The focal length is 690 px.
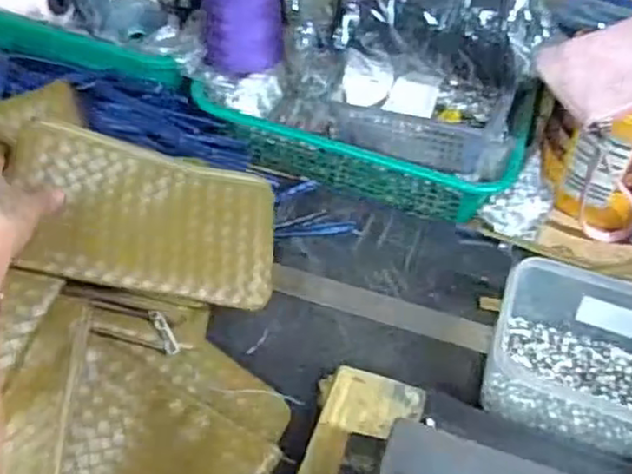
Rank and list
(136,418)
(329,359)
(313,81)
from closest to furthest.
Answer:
(136,418) → (329,359) → (313,81)

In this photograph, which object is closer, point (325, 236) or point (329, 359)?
point (329, 359)

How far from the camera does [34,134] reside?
48.9 centimetres

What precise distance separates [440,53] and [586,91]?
141 millimetres

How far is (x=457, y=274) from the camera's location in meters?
0.670

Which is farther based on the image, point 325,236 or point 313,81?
point 313,81

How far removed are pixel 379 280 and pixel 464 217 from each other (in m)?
0.119

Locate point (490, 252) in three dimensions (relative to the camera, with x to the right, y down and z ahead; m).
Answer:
(0.174, 0.015, 0.686)

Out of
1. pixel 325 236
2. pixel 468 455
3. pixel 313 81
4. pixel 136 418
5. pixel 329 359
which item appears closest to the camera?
pixel 468 455

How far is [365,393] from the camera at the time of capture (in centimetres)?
54.0

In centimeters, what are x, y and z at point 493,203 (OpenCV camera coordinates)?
(18.0, -3.4, 69.8)

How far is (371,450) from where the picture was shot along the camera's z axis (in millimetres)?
460

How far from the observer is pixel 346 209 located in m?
0.710

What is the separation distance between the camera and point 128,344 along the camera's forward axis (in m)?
0.523

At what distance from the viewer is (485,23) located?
63.9cm

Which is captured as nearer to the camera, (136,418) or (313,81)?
(136,418)

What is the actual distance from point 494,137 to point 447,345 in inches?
9.61

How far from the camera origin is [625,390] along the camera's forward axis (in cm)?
57.9

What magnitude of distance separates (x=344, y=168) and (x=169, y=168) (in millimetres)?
236

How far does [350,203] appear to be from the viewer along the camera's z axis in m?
0.721

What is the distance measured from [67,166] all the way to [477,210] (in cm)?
40.0

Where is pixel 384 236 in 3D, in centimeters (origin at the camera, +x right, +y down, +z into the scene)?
(6.9, 0.0, 69.6)

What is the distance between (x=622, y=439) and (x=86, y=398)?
414mm
